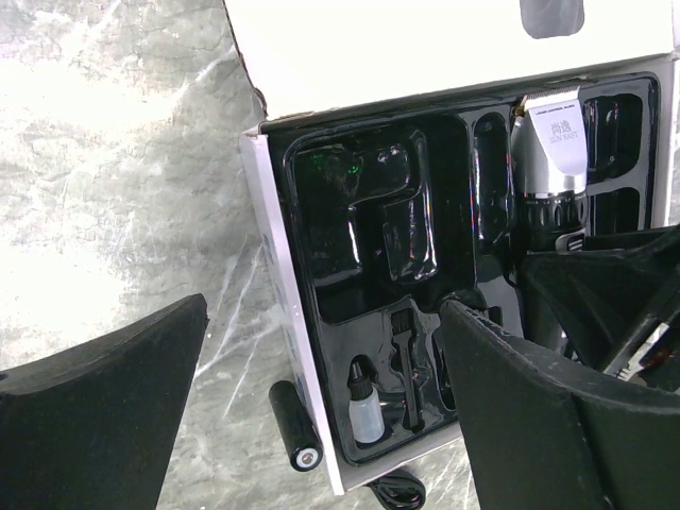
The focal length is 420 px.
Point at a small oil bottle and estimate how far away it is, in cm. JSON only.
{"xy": [364, 403], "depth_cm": 24.0}
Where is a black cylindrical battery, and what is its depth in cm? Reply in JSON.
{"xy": [301, 441], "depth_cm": 22.0}
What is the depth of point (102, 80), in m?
0.202
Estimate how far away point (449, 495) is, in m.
0.366
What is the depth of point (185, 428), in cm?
26.1
